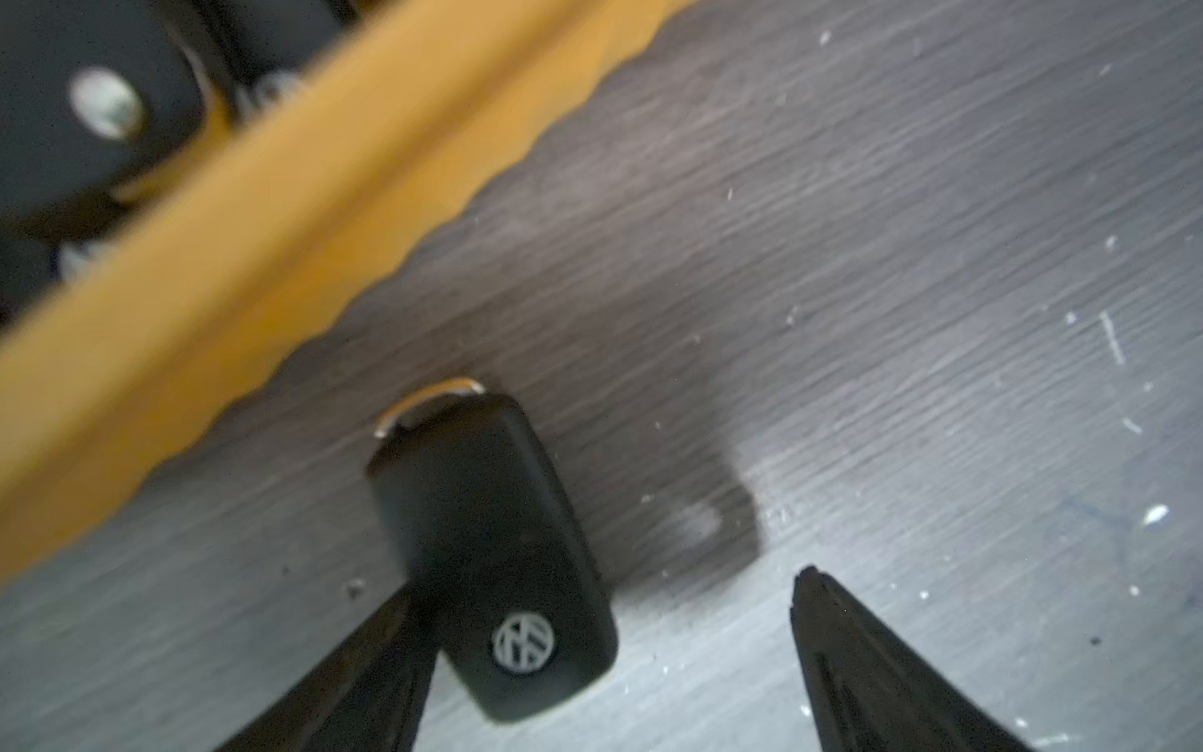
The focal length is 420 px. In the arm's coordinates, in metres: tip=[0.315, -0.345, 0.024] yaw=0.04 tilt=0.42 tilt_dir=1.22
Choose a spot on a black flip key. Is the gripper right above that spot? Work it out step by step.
Black flip key: at (465, 484)
Spot straight below the gripper: (612, 601)
Error right in the image ≈ -0.029 m
Error up in the image ≈ 0.030 m
Image right, in the arm's axes = (cos(yaw), sin(yaw)) = (cos(0.04), sin(0.04)) = (0.999, 0.040)
Image up, in the arm's axes = (-sin(yaw), cos(yaw)) = (-0.040, 0.999)
Move = error right × image right + error up × image up = -0.029 × (0.999, 0.040) + 0.030 × (-0.040, 0.999) = (-0.030, 0.029) m
New position = tip + move = (0.315, -0.345) + (-0.030, 0.029) = (0.285, -0.316) m
Length of the move = √((-0.030)² + 0.029²) = 0.042 m
Lined up (within 0.02 m)? 0.042 ≥ 0.02, so no
